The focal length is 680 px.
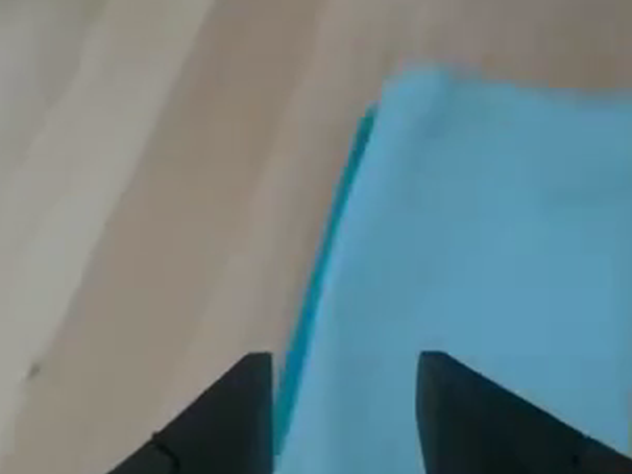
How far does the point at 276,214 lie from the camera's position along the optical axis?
0.729ft

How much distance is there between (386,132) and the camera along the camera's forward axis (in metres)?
0.227

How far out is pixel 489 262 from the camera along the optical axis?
0.660 ft

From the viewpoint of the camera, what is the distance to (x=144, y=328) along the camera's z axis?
21.4cm

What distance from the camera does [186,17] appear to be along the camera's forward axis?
10.56 inches

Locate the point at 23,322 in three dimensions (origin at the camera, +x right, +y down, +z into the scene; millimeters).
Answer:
(-99, 29, 223)

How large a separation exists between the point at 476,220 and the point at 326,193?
4.8 centimetres

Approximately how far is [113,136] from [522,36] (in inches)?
5.85

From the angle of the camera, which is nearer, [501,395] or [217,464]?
[217,464]

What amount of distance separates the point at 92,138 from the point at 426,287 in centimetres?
13.7

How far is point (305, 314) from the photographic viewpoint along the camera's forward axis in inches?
8.08

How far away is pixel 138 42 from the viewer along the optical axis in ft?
0.879

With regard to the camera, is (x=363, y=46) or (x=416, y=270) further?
(x=363, y=46)

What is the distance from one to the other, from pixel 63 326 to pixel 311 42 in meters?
0.133

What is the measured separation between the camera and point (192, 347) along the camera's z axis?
0.681 feet

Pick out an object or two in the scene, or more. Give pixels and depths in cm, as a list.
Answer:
- towel (512,264): 20.0 cm

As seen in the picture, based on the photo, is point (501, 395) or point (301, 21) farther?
point (301, 21)

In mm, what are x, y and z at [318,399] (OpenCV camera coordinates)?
(0, 47, 193)
